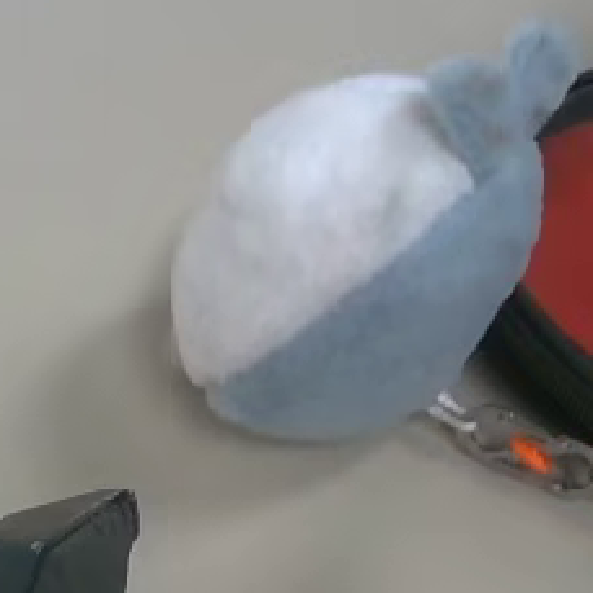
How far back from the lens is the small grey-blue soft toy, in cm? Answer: 18.5 centimetres
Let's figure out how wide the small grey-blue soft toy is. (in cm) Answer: 6.0 centimetres
